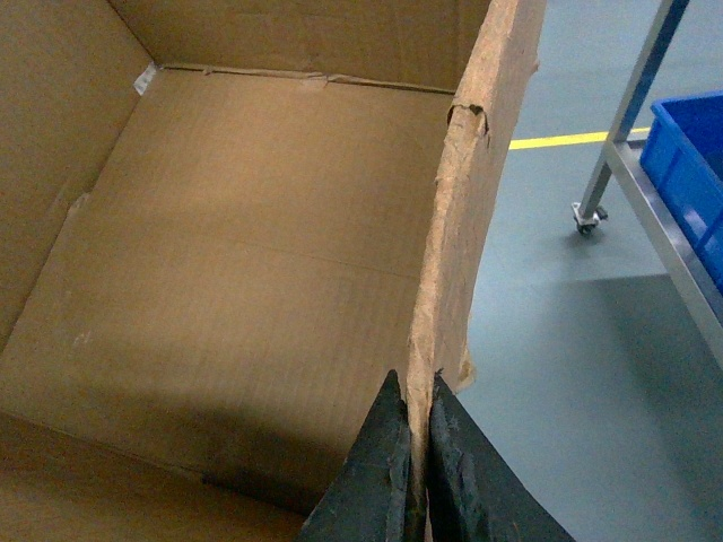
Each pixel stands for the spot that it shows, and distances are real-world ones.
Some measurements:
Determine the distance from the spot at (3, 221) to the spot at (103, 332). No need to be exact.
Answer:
0.09 m
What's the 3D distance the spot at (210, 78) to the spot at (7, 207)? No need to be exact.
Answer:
0.17 m
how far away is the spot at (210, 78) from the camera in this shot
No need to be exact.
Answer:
0.36 m
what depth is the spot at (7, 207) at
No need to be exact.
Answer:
0.29 m
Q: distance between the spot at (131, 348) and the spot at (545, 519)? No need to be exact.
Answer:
0.28 m
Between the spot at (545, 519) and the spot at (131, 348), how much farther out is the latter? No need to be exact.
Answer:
0.22 m
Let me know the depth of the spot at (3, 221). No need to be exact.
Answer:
0.28 m
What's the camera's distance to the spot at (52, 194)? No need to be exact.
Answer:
0.31 m
